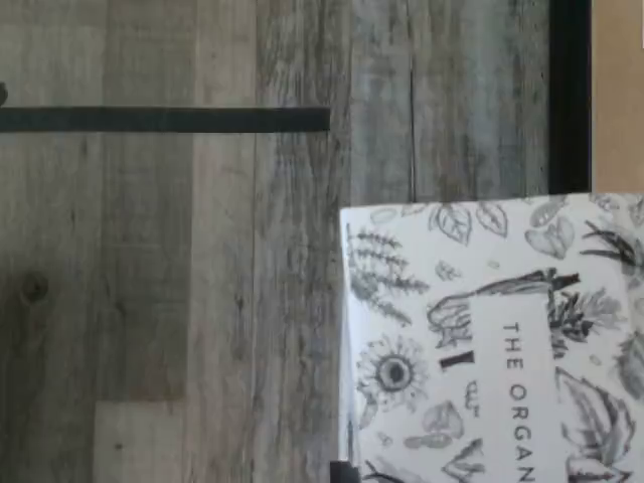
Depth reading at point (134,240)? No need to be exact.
Approximately 45 centimetres.

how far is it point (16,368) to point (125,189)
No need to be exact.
Approximately 15 centimetres.

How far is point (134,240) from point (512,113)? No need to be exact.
Approximately 30 centimetres.

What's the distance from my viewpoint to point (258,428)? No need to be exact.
Approximately 44 centimetres.

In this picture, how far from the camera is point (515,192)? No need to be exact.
Approximately 47 centimetres.

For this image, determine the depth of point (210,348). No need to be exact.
Approximately 45 centimetres.

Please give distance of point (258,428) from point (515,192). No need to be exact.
Approximately 26 centimetres.

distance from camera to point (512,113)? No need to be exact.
Approximately 47 centimetres.

